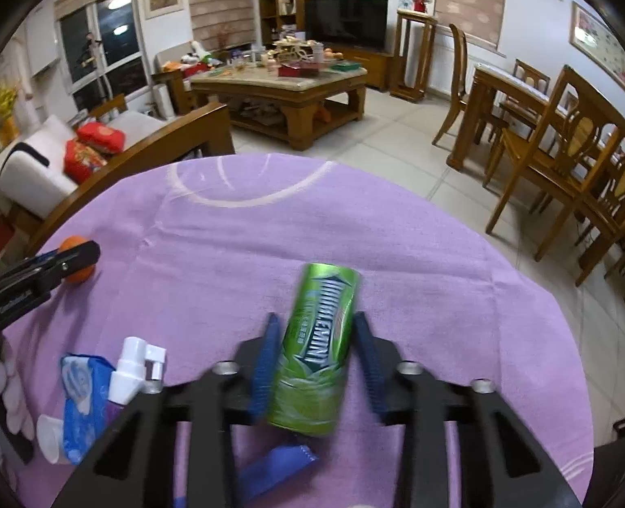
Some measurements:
the surface at column 428, row 260 camera depth (centimetres) ... 14.4
the desk at column 231, row 242 depth estimate (centimetres) ... 15.2
viewer distance to the green can at column 319, row 348 (centimetres) ... 9.9
the surface at column 278, row 282 distance to camera (centimetres) ... 13.6
the surface at column 265, row 95 depth value (centimetres) ... 138.3
nearer of the surface at column 372, row 73 and the surface at column 363, row 125 ... surface at column 363, row 125
the surface at column 241, row 334 depth (from camera) (centimetres) ... 12.0
the surface at column 517, row 195 depth (from camera) (centimetres) ... 138.5
